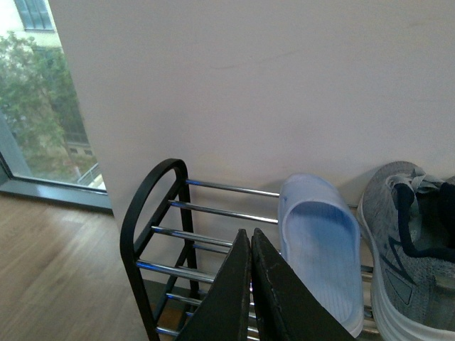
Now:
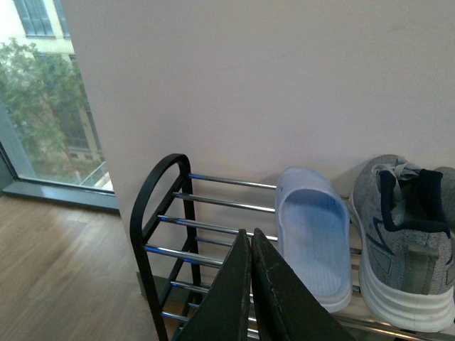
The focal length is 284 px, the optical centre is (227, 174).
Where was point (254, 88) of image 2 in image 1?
[256, 89]
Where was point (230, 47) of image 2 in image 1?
[231, 45]
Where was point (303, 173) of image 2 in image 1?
[308, 182]
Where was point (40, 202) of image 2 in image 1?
[35, 201]
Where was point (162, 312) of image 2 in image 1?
[156, 327]
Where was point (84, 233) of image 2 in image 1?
[80, 234]
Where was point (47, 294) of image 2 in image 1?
[40, 298]
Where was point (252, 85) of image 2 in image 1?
[254, 86]
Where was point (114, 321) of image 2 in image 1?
[109, 327]
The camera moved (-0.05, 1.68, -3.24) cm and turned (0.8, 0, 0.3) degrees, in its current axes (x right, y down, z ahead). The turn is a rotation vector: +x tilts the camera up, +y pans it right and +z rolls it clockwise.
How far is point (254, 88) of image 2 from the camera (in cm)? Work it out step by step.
Same point in image 1: (256, 89)
Lens distortion: small
With the camera's turn undone = (256, 89) rotated by (-0.8, 0, -0.3) degrees = (255, 93)
Parallax in y = 93 - 88 = 5 px, too small to triangulate
Depth by eye ≈ 44.6 cm
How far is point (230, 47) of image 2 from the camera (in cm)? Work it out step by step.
Same point in image 1: (231, 45)
Lens distortion: small
With the camera's turn undone = (231, 45) rotated by (-0.8, 0, -0.3) degrees = (230, 50)
Parallax in y = 50 - 47 = 3 px, too small to triangulate
Depth by eye ≈ 42.1 cm
